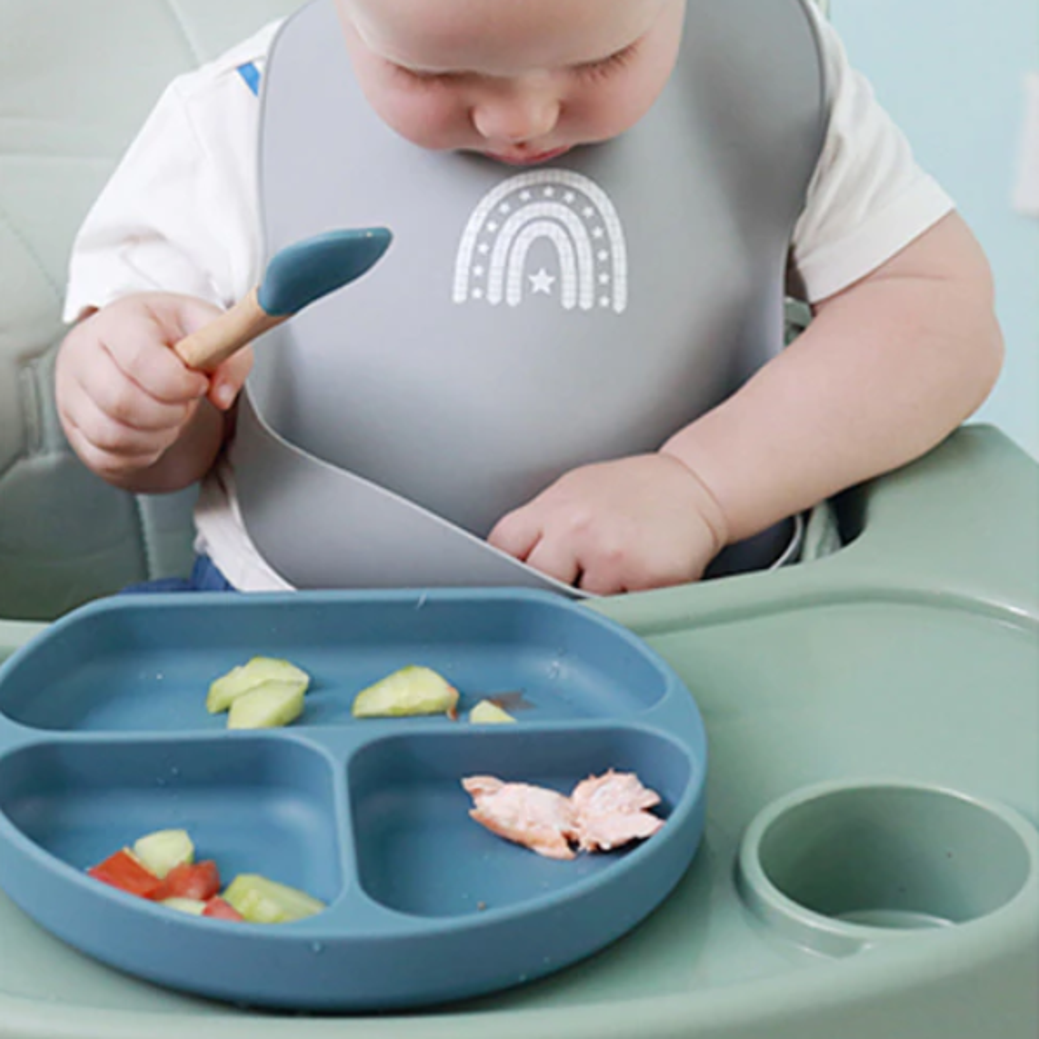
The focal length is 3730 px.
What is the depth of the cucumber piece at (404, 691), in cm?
116.6
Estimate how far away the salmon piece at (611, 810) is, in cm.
110.4
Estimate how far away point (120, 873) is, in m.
1.08
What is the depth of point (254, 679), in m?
1.17
